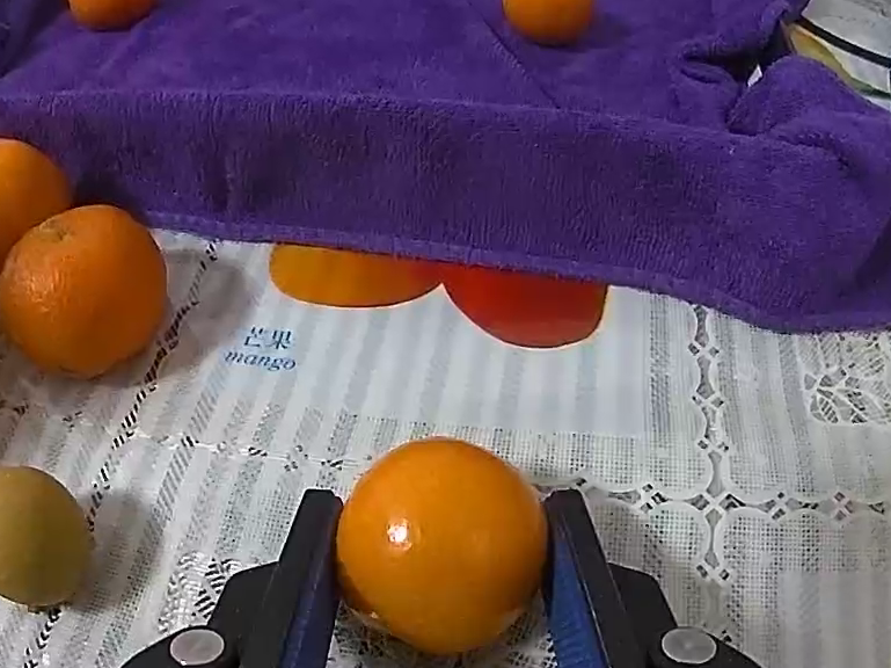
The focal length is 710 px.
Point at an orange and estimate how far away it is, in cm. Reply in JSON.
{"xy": [443, 537], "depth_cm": 9.6}
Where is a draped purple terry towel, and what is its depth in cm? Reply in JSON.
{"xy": [225, 103], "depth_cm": 15.8}
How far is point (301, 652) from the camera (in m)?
0.08
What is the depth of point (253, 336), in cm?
16.1
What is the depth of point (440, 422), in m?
0.14
